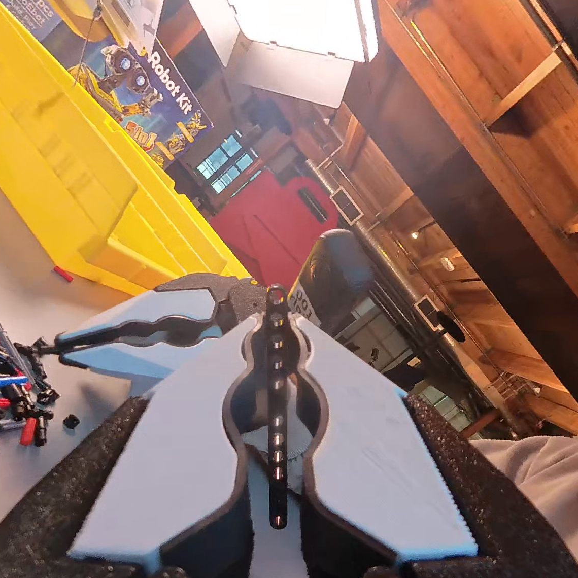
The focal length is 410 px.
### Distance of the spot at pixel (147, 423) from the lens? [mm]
about 84 millimeters

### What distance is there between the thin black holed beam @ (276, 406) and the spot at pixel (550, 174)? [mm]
about 4716 millimeters

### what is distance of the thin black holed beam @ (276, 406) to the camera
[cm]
about 12.9 centimeters

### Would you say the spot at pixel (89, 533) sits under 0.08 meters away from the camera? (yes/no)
yes

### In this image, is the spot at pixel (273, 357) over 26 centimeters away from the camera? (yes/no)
no

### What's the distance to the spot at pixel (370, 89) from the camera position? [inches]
about 173.0 inches

